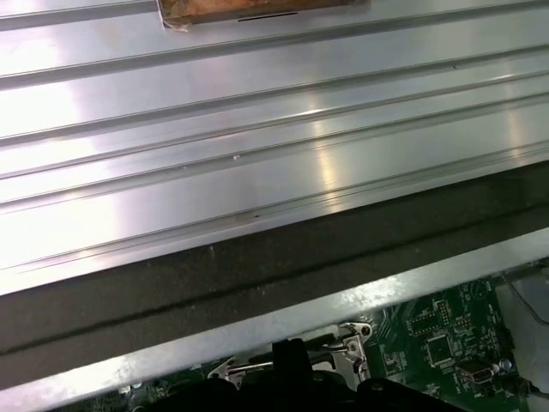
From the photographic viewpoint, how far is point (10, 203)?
0.695ft

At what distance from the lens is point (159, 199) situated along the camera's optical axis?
228 millimetres

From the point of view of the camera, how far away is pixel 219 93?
0.773 ft

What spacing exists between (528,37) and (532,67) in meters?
0.025

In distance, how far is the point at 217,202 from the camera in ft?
0.769

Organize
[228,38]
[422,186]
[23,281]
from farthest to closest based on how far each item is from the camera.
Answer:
[422,186]
[228,38]
[23,281]

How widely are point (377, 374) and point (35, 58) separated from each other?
29.5 centimetres

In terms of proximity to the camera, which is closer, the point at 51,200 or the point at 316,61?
the point at 51,200

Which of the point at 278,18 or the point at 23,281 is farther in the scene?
the point at 278,18

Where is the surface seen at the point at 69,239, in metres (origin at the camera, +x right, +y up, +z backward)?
(-0.133, -0.019, -0.217)

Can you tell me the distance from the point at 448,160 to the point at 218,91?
18.4cm

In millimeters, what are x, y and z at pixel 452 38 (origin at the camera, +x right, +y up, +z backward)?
(143, 138, -269)

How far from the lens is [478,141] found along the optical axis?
0.889ft

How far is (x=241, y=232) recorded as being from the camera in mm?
235

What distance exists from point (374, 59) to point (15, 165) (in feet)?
0.848

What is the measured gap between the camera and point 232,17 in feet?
0.780

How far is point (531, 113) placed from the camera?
0.279 meters
